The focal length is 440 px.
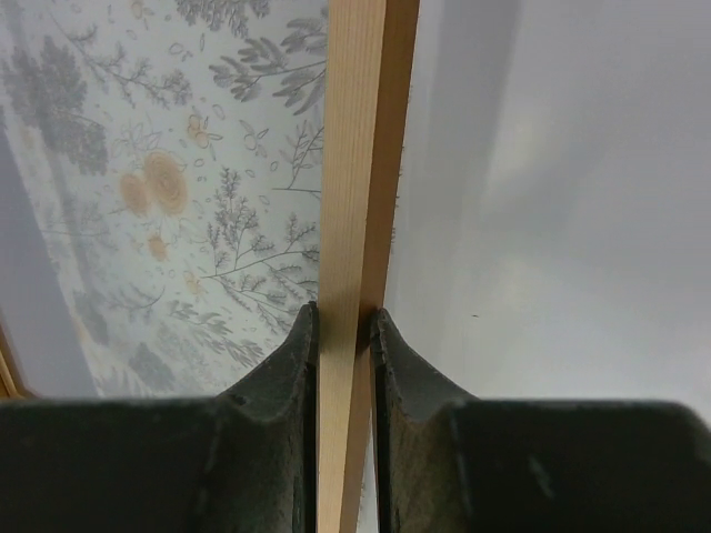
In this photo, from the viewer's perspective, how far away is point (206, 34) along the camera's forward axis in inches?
8.11

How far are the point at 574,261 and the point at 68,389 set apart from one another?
0.598 meters

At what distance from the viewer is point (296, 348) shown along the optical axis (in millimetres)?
106

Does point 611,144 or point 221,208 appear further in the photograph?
point 221,208

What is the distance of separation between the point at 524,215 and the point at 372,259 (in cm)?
6.7

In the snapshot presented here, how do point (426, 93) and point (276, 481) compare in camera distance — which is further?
point (426, 93)

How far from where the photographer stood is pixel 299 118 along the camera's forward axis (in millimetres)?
195

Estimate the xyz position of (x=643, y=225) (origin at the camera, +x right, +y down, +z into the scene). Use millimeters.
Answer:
(92, -13, 137)

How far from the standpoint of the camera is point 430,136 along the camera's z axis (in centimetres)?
16.5

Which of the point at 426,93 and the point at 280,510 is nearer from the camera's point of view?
the point at 280,510

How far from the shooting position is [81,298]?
417mm

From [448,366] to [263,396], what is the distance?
0.460 feet

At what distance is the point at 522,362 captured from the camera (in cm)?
18.0

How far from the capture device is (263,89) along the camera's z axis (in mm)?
199

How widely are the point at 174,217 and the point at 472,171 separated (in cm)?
19.7

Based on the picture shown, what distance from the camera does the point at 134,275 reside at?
1.113 feet

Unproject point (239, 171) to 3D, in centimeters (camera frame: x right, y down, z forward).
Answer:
(-6.0, -5.1, 22.9)

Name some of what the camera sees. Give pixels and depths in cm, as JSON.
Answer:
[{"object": "rail", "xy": [356, 167], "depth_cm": 10.9}]
